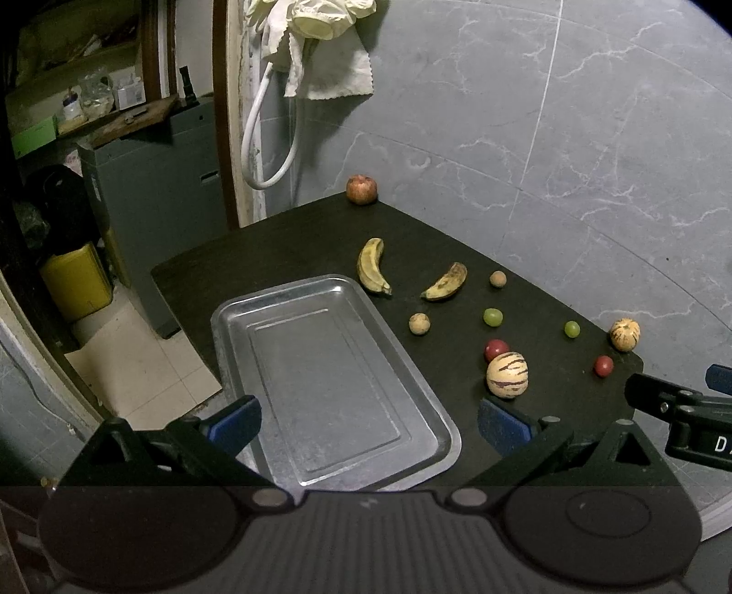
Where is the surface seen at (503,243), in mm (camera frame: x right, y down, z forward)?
(234, -128, 560)

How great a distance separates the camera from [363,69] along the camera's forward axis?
54.0cm

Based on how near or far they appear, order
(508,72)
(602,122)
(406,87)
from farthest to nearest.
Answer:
(406,87)
(508,72)
(602,122)

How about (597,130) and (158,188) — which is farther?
(158,188)

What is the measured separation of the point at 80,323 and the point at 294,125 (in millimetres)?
1519

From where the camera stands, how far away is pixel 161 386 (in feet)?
3.70

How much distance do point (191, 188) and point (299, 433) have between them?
1.09 metres

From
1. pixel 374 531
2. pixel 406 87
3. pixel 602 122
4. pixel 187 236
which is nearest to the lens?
pixel 374 531

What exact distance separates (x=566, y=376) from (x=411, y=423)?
23.5cm

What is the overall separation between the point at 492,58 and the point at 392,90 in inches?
8.50

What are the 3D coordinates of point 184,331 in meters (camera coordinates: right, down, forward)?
(-0.248, 0.022, 0.401)

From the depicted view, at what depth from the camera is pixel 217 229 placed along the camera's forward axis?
4.040 feet

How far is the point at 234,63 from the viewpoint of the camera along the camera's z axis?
58.9cm

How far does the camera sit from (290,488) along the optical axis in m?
0.28

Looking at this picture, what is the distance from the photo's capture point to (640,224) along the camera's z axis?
365 millimetres

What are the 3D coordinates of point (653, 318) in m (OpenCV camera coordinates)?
(0.455, 0.005, 0.406)

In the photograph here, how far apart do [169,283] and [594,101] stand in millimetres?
690

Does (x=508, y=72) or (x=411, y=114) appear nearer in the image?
(x=508, y=72)

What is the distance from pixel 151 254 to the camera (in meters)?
1.05

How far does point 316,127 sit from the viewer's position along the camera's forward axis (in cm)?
72.8

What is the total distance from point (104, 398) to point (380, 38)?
4.962 ft

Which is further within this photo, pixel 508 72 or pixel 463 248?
pixel 463 248

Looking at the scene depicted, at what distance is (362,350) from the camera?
16.10 inches
